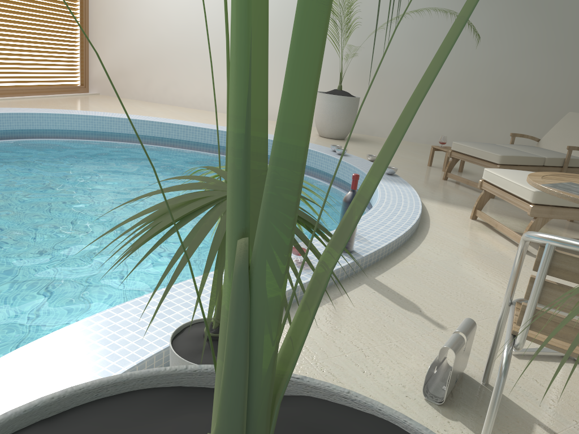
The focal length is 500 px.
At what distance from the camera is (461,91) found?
311 inches

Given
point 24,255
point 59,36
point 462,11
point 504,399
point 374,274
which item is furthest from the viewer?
point 59,36

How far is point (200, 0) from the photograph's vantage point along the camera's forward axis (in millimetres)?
8517

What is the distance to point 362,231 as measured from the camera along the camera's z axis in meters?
3.15

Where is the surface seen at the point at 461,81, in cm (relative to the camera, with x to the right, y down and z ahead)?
(270, -213, 786)

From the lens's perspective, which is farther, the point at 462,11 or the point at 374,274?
the point at 374,274

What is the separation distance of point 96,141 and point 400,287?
5.16 metres

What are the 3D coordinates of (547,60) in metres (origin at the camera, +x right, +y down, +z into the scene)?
(3.86, -2.35, 7.50)

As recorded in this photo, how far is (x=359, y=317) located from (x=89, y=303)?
138 centimetres

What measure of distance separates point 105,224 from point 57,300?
3.89 ft

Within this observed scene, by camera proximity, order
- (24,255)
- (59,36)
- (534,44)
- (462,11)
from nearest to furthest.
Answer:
(462,11) < (24,255) < (534,44) < (59,36)

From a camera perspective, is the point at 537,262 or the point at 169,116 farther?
the point at 169,116

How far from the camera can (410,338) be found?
6.93 ft

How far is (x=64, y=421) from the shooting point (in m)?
0.58

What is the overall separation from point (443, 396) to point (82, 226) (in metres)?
2.80

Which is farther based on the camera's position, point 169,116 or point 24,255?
point 169,116

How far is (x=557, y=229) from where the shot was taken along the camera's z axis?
4.08m

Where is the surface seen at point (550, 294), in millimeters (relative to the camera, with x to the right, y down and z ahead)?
(690, 204, 1325)

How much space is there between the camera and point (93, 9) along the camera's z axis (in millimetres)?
9022

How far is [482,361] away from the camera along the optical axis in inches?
79.0

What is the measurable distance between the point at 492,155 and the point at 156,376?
480 centimetres

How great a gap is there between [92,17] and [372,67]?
5144mm

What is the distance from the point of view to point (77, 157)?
18.2 feet
